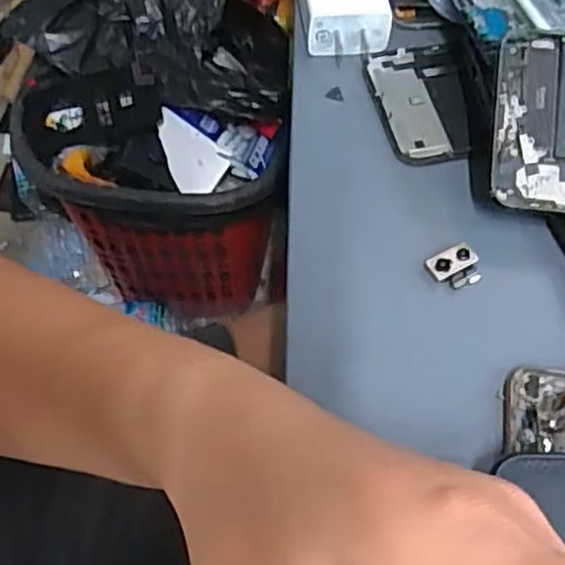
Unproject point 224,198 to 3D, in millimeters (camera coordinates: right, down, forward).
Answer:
(-62, -90, 769)

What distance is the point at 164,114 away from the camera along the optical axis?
0.801m

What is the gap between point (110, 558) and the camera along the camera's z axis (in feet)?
1.523

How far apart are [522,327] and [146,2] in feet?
2.201

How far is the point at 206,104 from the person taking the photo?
0.794 m

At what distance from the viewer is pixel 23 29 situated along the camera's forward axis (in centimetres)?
79.9

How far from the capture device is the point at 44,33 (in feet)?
2.573

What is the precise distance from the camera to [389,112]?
0.326 m

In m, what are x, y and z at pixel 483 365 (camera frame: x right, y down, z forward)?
(0.078, 0.032, 0.264)

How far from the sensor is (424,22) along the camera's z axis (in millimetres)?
361

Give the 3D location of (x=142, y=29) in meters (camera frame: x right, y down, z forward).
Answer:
(-0.158, -0.286, 0.814)

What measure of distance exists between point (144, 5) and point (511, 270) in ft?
2.133

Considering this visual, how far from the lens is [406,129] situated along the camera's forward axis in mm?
322

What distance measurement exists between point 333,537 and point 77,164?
0.676 metres

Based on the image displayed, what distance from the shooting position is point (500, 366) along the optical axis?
26.4 centimetres
